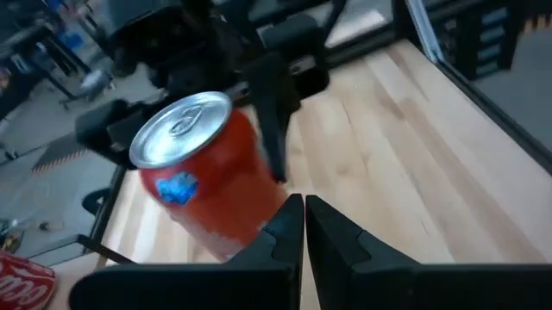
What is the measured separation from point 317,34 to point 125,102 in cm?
14.4

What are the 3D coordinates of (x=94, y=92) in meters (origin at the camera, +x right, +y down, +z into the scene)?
(-2.572, -0.912, 3.871)

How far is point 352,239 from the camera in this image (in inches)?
2.67

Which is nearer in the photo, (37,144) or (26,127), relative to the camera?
(37,144)

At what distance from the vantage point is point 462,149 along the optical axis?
39.0 centimetres

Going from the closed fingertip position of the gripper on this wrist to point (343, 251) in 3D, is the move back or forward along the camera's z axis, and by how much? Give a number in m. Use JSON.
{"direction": "back", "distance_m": 0.047}

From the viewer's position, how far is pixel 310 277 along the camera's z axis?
359 mm

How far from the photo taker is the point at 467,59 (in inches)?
25.09

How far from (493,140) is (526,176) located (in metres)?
0.064

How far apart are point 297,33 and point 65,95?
5277 mm

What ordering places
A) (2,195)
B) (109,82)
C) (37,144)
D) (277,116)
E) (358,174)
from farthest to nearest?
(109,82)
(37,144)
(2,195)
(358,174)
(277,116)

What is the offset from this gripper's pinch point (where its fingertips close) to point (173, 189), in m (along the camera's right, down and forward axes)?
(-0.058, -0.005, 0.017)

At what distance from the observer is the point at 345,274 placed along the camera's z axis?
0.060 meters

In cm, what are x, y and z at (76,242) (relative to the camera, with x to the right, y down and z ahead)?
(-22.2, 9.3, 30.4)

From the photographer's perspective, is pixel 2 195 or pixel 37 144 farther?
pixel 37 144

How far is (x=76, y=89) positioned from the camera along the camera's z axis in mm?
4005

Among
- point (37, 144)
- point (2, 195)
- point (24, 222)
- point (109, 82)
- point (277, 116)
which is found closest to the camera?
point (277, 116)

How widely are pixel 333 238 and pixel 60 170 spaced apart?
3554mm

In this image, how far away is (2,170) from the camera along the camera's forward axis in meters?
3.435

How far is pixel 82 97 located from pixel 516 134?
479.3 cm

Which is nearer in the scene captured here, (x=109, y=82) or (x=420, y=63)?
(x=420, y=63)

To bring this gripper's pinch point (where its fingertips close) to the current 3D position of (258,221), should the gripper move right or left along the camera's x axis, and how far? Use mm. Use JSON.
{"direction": "left", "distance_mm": 21}

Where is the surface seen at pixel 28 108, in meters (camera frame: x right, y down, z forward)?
(-4.262, -0.831, 4.704)

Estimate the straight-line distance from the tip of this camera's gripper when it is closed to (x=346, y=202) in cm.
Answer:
31.5

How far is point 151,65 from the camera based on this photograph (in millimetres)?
197

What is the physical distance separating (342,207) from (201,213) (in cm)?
30.2

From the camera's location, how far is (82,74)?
165.81 inches
